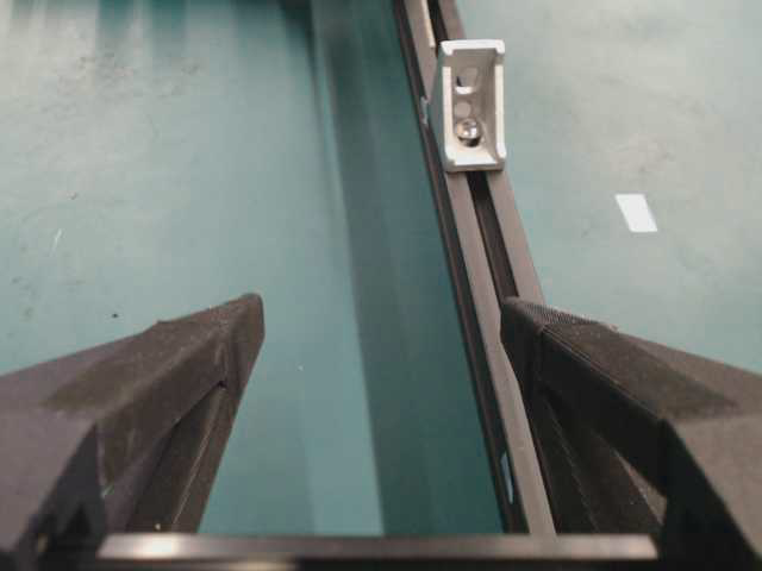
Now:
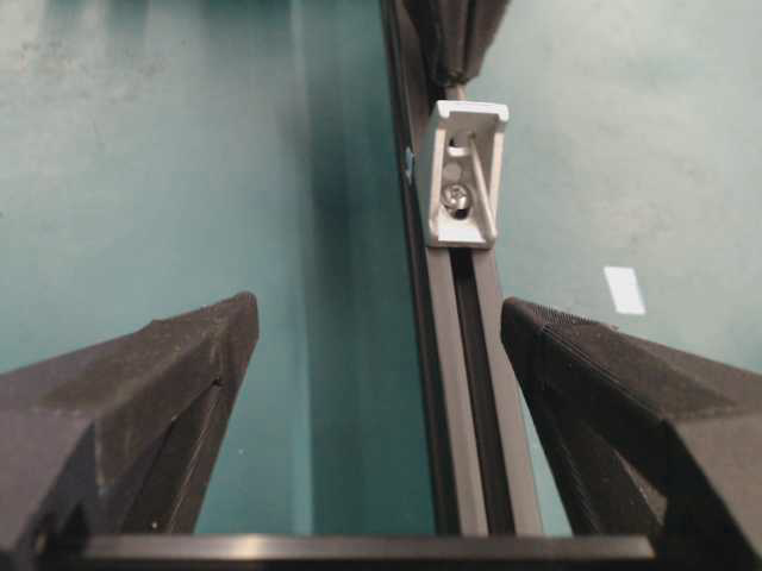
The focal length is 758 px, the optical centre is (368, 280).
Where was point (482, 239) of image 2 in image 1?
[494, 161]
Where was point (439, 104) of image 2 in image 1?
[443, 44]
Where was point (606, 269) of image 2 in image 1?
[618, 196]
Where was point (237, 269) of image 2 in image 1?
[282, 222]
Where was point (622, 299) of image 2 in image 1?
[634, 221]
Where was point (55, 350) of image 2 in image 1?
[131, 297]
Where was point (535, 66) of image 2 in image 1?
[536, 34]
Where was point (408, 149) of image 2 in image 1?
[423, 98]
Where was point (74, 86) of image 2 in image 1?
[128, 87]
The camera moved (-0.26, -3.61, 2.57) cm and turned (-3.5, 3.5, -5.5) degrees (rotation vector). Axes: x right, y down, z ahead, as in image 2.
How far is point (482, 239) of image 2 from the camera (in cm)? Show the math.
Match in image 1: (494, 161)
Lens distortion: small
With the camera's turn undone = (494, 161) rotated by (3.5, -3.5, 5.5) degrees = (461, 125)
Shift in y = 125 − 239 = -114 px
Pixels from centre = 125 − 280 = -155 px
Depth = (focal length × move down − pixels from centre × move ahead) / shift = (758 × (-3.61) − (-155) × 2.57) / (-114) = (-2736.38 − (-398.35)) / (-114) = -2338.03 / (-114) = 20.5 cm
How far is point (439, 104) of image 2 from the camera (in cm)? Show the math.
Match in image 1: (443, 44)
Lens distortion: small
With the camera's turn undone = (443, 44) rotated by (3.5, -3.5, 5.5) degrees = (422, 0)
Shift in y = 0 − 104 = -104 px
Pixels from centre = 0 − 280 = -280 px
Depth = (focal length × move down − pixels from centre × move ahead) / shift = (758 × (-3.61) − (-280) × 2.57) / (-104) = (-2736.38 − (-719.6)) / (-104) = -2016.78 / (-104) = 19.4 cm
